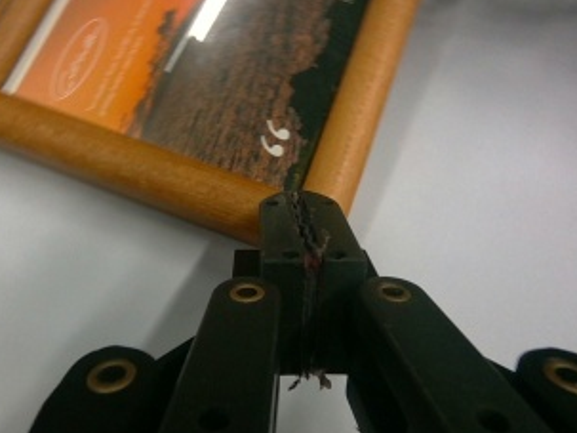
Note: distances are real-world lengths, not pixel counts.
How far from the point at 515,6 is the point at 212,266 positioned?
199 mm

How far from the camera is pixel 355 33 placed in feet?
0.424

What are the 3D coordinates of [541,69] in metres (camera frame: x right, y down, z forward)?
(0.112, -0.065, 0.191)

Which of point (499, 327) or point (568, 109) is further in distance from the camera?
point (568, 109)

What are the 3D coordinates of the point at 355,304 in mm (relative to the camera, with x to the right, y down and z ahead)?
(12, 16, 75)

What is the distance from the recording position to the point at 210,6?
0.129m

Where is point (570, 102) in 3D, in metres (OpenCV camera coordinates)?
(0.119, -0.048, 0.183)

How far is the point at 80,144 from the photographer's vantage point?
113 millimetres

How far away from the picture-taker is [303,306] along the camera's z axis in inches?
3.03

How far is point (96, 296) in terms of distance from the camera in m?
0.113

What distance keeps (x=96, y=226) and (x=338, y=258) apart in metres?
0.082

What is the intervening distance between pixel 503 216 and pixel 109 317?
133mm

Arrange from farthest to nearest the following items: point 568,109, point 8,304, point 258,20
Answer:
1. point 568,109
2. point 258,20
3. point 8,304

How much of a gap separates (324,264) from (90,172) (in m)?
0.077

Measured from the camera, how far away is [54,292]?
11.2 cm

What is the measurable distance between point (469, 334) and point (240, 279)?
0.084m

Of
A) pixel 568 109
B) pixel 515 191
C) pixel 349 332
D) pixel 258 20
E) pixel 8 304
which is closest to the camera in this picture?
pixel 349 332

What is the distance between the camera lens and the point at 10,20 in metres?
0.122

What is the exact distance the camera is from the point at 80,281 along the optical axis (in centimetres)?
11.5

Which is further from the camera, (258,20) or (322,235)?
(258,20)

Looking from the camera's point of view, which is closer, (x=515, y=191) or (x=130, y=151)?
(x=130, y=151)

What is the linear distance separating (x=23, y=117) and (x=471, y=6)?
0.203 m

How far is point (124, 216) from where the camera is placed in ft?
0.414
